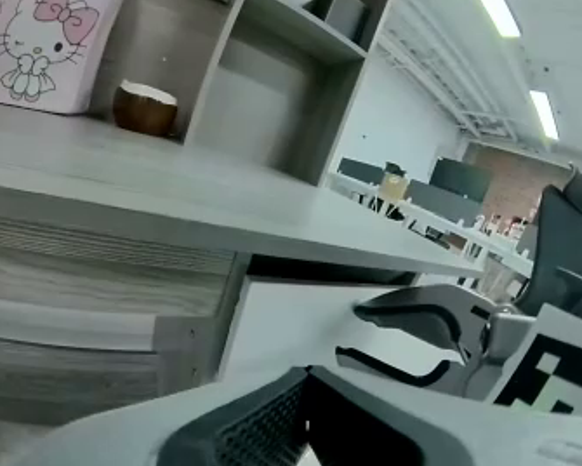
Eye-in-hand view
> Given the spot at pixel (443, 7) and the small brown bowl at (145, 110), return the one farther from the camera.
The spot at pixel (443, 7).
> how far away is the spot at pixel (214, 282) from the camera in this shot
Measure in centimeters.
17.2 cm.
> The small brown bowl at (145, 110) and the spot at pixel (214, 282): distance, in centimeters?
31.9 cm.
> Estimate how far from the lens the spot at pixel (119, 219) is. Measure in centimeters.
9.0 cm.
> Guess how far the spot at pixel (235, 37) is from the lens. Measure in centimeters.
44.9 cm.
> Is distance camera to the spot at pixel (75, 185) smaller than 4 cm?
No.
